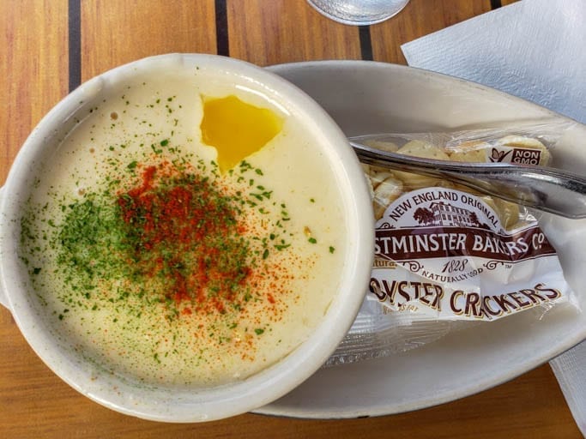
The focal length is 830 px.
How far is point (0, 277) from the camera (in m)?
0.220
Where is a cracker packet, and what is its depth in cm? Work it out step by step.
Pixel: (452, 243)
Opposite edges: (375, 357), (531, 125)
Size in the image = sqrt((531 - 375)^2 + (357 - 125)^2) = 280 px
Real size ≈ 9.0 cm
Distance = focal length * real size / size in the image = 830 * 9.0 / 280 = 26.7 cm
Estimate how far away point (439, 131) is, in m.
0.282
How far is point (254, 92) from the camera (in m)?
0.229
